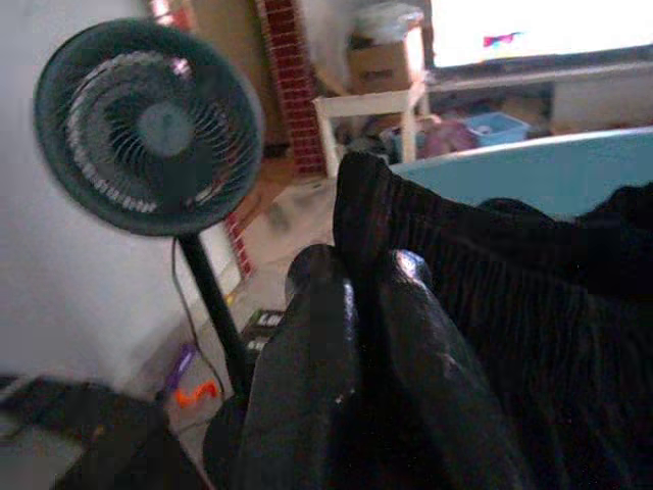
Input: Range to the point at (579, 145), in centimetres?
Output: 43.8 cm
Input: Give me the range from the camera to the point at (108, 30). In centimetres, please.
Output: 47.7 cm
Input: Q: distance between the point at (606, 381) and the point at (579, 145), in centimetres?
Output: 41.5 cm
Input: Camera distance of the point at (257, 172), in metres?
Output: 0.581 m
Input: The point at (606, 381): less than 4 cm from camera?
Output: No
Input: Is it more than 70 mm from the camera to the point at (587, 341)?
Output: Yes
